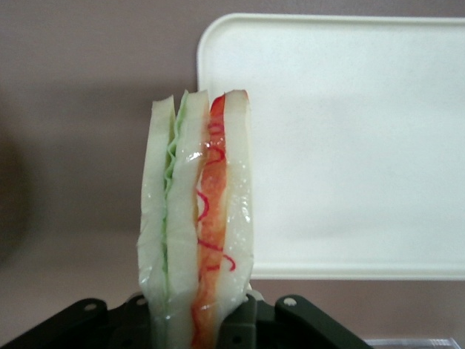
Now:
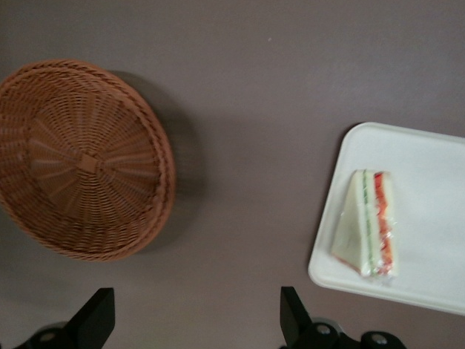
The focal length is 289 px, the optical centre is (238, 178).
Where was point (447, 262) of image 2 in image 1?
[391, 214]
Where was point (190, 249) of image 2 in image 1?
[41, 261]
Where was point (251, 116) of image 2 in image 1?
[47, 43]
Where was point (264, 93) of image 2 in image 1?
out of view
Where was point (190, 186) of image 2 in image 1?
[1, 173]
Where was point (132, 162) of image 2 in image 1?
out of view
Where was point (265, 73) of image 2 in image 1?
out of view
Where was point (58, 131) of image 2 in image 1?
out of view
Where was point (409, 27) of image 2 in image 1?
out of view
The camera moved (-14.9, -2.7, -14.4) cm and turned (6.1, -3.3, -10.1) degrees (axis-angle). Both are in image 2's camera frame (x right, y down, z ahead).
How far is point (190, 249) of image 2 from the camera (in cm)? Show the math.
Match in image 1: (41, 261)
Lens distortion: small
Without the rotation = (41, 261) rotated by (-6.1, 3.3, 10.1) degrees = (45, 257)
Disparity in x = 45 - 190 = -145 px
Pixels from centre = 45 - 238 = -193 px
Depth = (focal length × move right - pixels from centre × move ahead) / disparity = (289 × (-14.9) - (-193) × (-14.4)) / (-145) = (-4306.1 - 2779.2) / (-145) = -7085.3 / (-145) = 48.9 cm
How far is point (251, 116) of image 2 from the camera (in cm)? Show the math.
Match in image 1: (47, 43)
Lens distortion: small
Without the rotation = (47, 43) rotated by (-6.1, 3.3, 10.1) degrees = (100, 55)
Disparity in x = 100 - 251 = -151 px
Pixels from centre = 100 - 238 = -138 px
Depth = (focal length × move right - pixels from centre × move ahead) / disparity = (289 × (-14.9) - (-138) × (-14.4)) / (-151) = (-4306.1 - 1987.2) / (-151) = -6293.3 / (-151) = 41.7 cm
